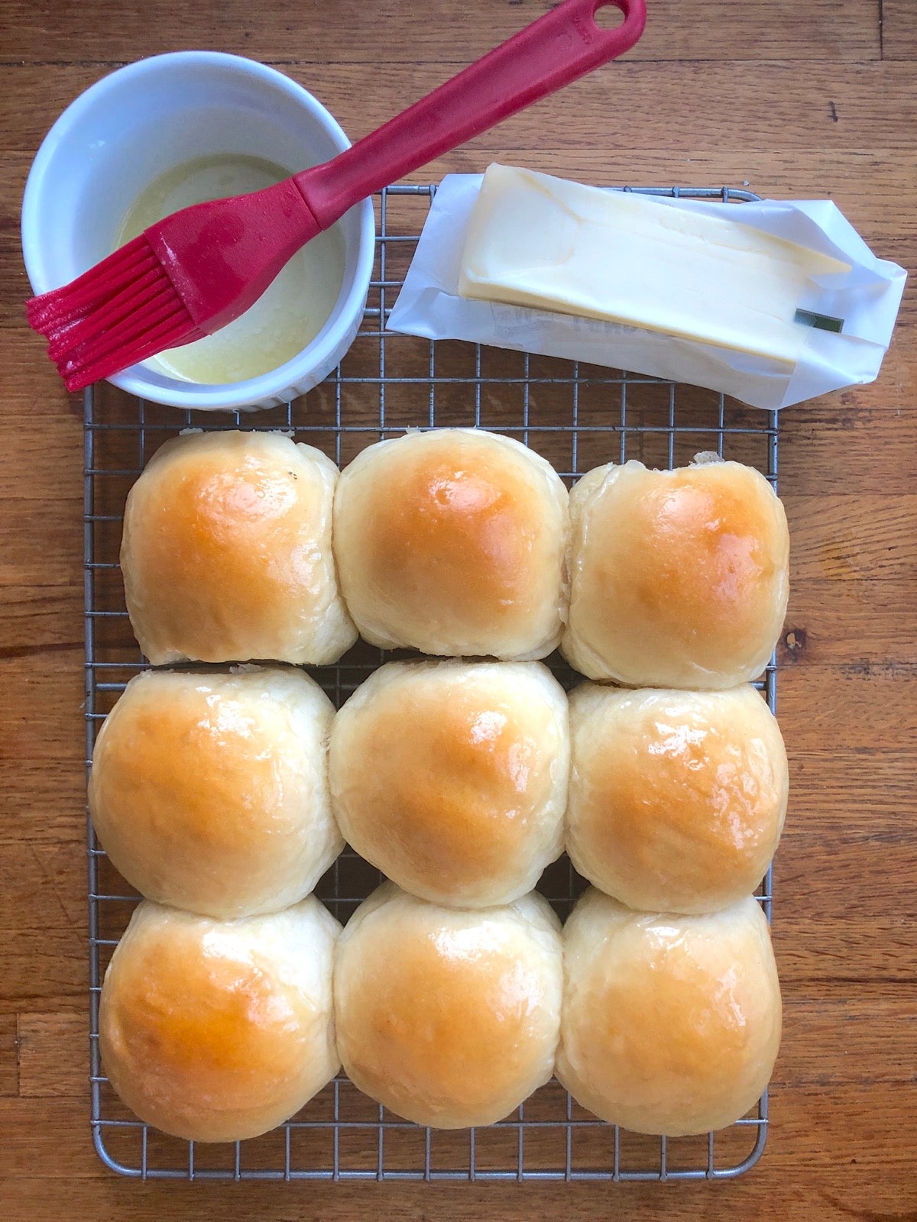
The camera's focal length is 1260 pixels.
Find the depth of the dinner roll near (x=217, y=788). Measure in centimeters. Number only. 36.0
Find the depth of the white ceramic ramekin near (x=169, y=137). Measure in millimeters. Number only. 370
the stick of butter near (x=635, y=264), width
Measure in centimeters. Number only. 3.7
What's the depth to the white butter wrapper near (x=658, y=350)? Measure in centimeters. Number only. 38.7
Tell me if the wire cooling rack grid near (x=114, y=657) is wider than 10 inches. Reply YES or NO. NO
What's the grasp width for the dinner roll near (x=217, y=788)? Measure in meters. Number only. 0.072
